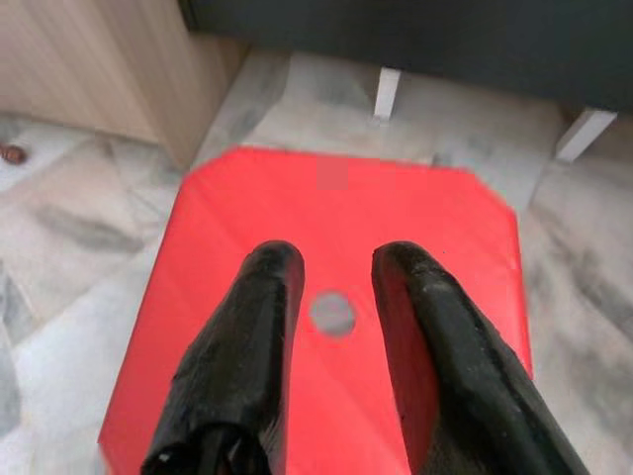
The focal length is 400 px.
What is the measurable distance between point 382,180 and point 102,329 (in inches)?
24.94

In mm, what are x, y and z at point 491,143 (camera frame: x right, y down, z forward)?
(397, -203, 893)

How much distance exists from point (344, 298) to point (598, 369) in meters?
0.65

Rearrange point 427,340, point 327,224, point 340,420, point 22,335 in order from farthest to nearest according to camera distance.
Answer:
point 22,335
point 327,224
point 340,420
point 427,340

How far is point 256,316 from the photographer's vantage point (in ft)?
0.21

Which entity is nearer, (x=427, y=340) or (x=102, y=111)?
(x=427, y=340)

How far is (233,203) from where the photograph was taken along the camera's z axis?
0.31m

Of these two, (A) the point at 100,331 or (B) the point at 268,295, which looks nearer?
(B) the point at 268,295

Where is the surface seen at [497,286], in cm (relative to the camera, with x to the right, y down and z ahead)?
(12.8, 3.7, 27.9)

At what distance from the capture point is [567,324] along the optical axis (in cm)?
71.9

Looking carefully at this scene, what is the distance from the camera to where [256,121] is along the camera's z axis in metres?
0.93

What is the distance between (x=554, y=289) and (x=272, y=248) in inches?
32.03

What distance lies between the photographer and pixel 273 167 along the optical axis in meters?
0.32

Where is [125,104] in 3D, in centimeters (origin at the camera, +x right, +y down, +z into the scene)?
(-32.9, -22.5, 69.0)

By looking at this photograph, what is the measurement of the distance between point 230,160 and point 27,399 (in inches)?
25.00

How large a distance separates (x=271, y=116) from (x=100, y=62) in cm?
39.6

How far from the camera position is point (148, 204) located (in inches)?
32.73

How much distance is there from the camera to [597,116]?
0.76 meters

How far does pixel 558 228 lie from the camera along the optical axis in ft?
2.65

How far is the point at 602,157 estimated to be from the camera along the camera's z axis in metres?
0.88

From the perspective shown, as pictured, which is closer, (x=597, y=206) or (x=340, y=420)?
(x=340, y=420)

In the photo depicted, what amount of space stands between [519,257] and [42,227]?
0.88 m

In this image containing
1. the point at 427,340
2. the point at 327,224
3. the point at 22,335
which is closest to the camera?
the point at 427,340
